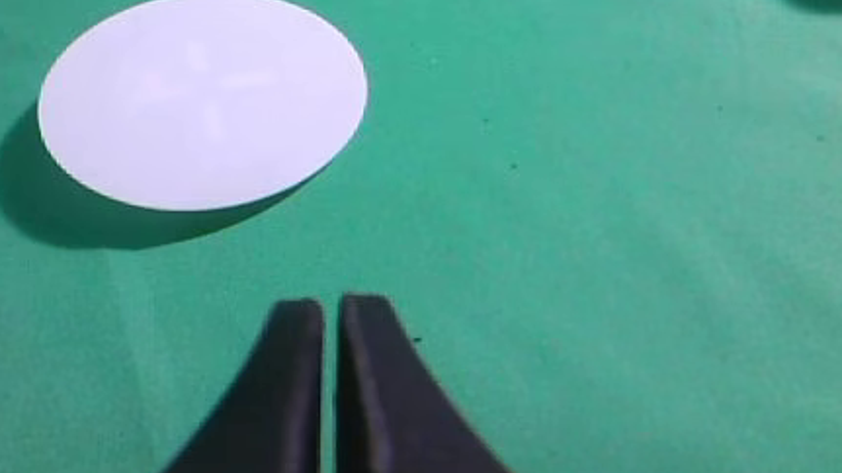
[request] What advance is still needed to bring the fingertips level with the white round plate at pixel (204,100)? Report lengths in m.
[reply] 0.222
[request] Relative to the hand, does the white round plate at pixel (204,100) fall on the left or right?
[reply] left
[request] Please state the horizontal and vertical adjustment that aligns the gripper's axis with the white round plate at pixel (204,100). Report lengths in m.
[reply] left by 0.044, down by 0.045
